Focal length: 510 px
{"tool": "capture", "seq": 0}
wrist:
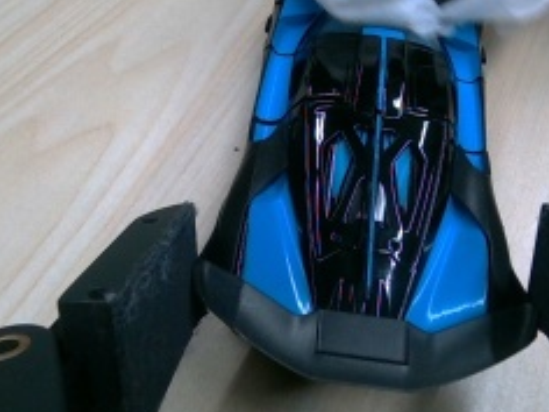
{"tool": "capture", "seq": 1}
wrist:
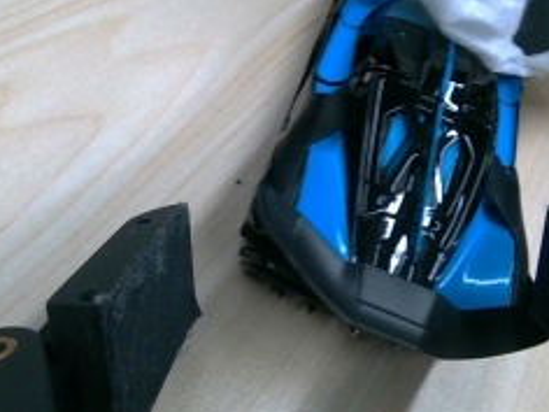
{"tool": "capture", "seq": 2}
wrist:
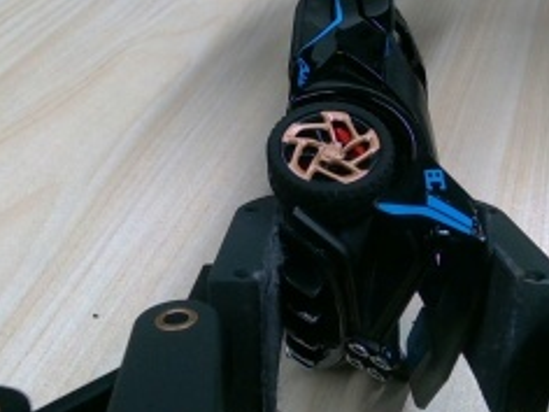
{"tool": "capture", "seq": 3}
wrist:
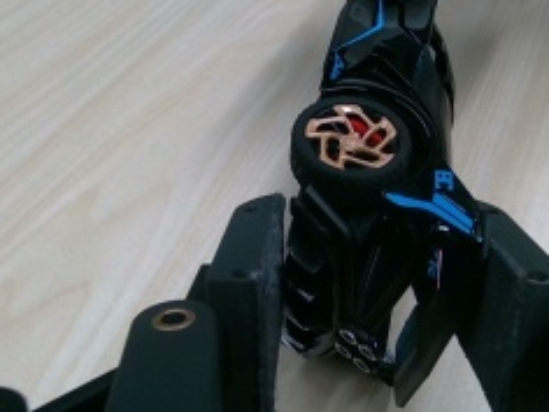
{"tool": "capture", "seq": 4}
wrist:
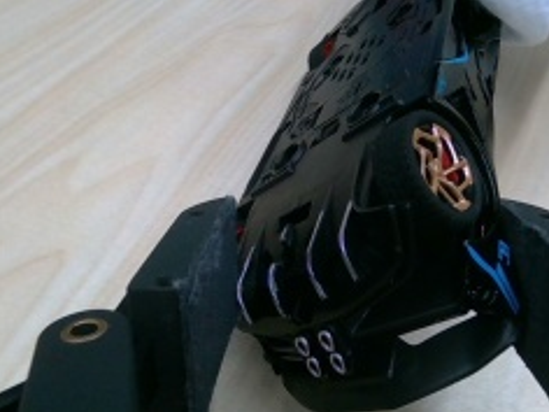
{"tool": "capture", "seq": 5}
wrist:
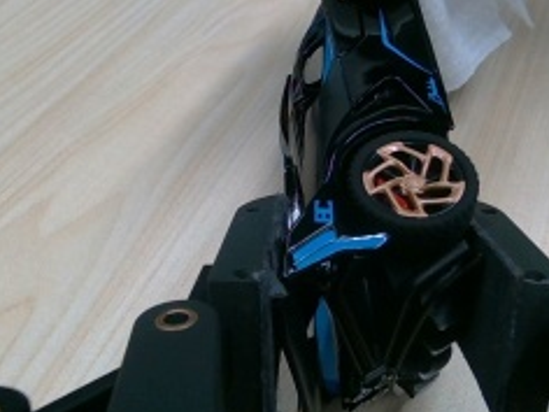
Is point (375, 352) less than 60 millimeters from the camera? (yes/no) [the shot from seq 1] no
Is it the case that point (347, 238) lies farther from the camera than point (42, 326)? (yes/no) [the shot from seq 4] no
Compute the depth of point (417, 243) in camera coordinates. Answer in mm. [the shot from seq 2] Point (417, 243) sits about 77 millimeters away.
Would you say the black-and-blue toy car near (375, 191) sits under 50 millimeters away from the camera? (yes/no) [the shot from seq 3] no
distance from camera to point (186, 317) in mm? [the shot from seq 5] The depth is 70 millimeters.
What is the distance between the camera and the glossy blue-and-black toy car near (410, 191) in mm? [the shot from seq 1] 109 millimeters from the camera.
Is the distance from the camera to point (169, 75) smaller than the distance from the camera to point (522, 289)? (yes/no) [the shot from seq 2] no
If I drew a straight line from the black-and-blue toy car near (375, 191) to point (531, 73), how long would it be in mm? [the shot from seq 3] Best guess: 155 millimeters.
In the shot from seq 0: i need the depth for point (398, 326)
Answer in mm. It's 97 millimeters away.
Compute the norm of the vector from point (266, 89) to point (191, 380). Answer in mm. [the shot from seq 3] Just about 162 millimeters.
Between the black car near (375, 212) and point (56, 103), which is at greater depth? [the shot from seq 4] The more distant is point (56, 103).
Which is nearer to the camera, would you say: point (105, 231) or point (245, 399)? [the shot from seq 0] It's point (245, 399).
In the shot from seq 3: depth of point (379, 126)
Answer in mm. That's 92 millimeters.
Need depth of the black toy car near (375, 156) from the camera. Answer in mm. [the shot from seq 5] 73 millimeters.
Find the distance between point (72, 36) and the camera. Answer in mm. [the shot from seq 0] Approximately 180 millimeters.
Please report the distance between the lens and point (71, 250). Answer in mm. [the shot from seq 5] Roughly 163 millimeters from the viewpoint.
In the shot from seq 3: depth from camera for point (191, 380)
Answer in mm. Point (191, 380) sits about 56 millimeters away.
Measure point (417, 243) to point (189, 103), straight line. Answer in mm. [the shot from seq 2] Estimated: 131 millimeters.
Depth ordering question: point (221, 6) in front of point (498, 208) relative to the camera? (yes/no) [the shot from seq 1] no
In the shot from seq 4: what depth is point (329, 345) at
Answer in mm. Roughly 85 millimeters from the viewpoint.
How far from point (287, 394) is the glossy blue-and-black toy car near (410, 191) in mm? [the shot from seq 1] Somewhere around 53 millimeters.
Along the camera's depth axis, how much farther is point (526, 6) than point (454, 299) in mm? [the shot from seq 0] My estimate is 31 millimeters.
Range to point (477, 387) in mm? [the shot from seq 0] About 120 millimeters from the camera.
